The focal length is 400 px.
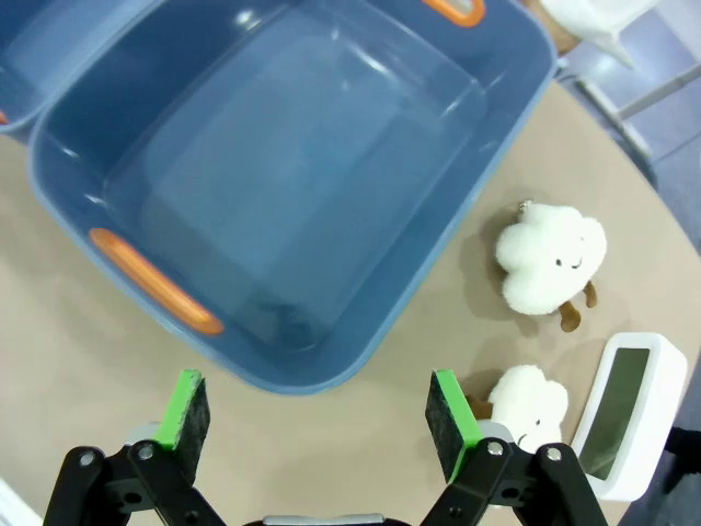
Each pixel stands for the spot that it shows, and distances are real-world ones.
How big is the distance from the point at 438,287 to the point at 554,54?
17.9 cm

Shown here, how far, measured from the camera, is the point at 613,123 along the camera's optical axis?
1269 mm

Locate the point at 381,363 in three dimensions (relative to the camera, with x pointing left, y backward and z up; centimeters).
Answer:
(-2.0, -26.1, -6.2)

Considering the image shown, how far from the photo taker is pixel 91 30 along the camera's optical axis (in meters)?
0.24

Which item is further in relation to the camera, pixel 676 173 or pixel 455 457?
pixel 676 173

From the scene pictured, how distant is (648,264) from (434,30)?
29.8 cm

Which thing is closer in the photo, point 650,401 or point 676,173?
point 650,401

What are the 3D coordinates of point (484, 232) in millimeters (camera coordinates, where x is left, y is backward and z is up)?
(-99, -284, 28)

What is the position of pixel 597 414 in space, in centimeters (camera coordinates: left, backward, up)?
(-20.0, -26.6, -11.7)

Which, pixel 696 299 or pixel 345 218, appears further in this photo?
pixel 696 299

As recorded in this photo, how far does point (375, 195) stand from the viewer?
27.0cm

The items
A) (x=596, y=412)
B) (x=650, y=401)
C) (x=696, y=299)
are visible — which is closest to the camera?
(x=650, y=401)

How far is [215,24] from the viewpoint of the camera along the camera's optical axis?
0.729 ft

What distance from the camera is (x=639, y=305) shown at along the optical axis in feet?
1.01

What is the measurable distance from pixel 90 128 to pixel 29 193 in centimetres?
10.0

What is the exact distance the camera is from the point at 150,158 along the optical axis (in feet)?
0.80

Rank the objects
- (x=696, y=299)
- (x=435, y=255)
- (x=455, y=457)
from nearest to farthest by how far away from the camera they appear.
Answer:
(x=455, y=457)
(x=435, y=255)
(x=696, y=299)

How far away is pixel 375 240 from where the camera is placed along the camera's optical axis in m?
0.27

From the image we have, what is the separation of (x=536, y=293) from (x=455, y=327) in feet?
0.20

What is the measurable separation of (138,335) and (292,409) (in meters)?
0.11

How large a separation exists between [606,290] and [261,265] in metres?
0.29

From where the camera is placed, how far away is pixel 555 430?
0.766ft

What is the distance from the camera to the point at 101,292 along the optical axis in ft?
0.76
